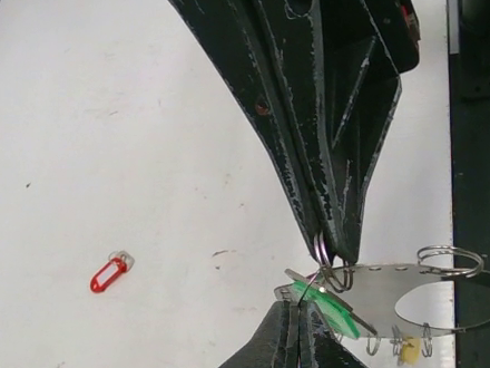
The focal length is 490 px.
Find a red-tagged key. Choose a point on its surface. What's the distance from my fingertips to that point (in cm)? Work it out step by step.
Where the fingertips would meet: at (299, 314), depth ~ 14.9 cm
Red-tagged key: at (119, 264), depth ~ 53.0 cm
Forward = object depth - fingertip depth = 53.0 - 14.9 = 38.1 cm
Right of the fingertips ~ -20.2 cm
Down from the fingertips ~ -0.7 cm
Straight-line distance = sqrt(forward**2 + right**2 + down**2) = sqrt(38.1**2 + (-20.2)**2 + (-0.7)**2) = 43.1 cm
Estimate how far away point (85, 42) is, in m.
0.69
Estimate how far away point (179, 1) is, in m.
0.15
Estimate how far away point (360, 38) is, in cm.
17.1
